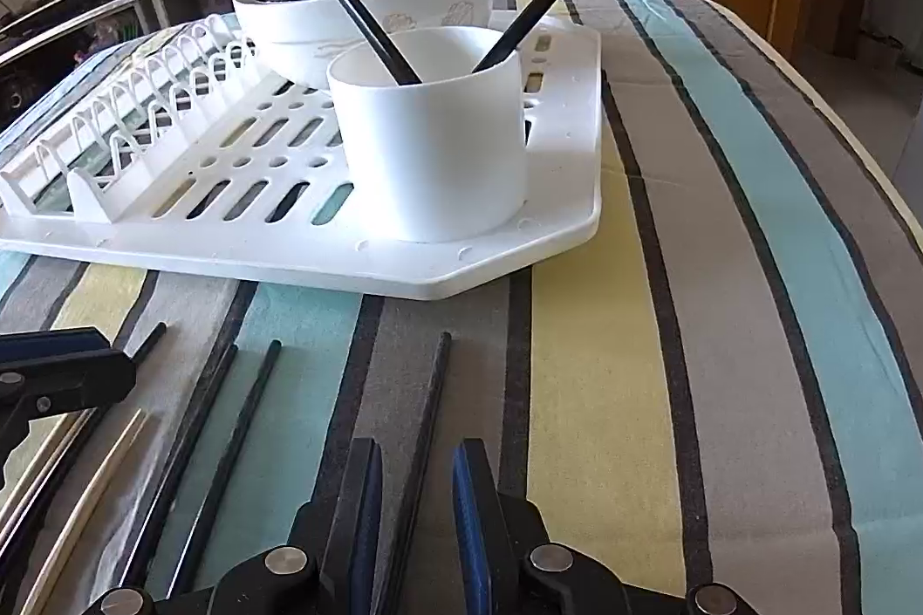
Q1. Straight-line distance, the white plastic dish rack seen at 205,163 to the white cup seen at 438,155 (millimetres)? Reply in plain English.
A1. As the crow flies, the white plastic dish rack seen at 205,163 to the white cup seen at 438,155 is 164 mm.

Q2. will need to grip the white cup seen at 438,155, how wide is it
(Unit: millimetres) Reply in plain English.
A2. From the image, the width of the white cup seen at 438,155 is estimated at 62 mm.

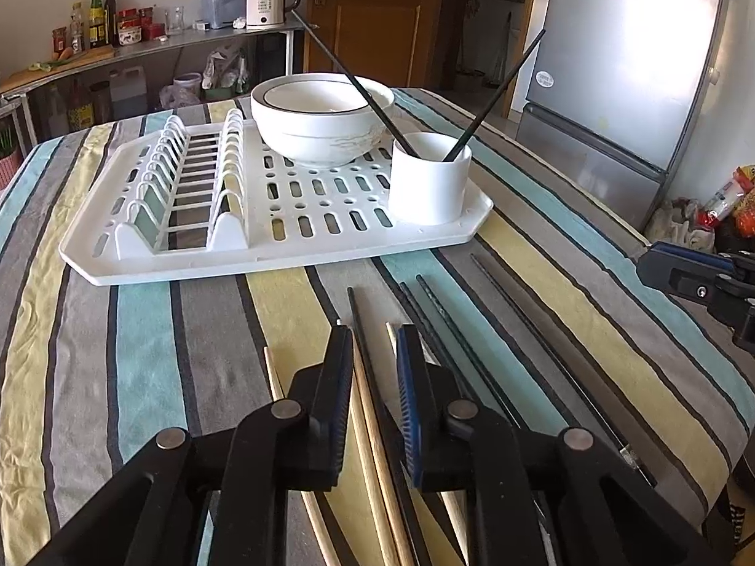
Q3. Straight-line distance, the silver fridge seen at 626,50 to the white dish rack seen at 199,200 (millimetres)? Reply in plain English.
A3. As the crow flies, the silver fridge seen at 626,50 to the white dish rack seen at 199,200 is 1014 mm.

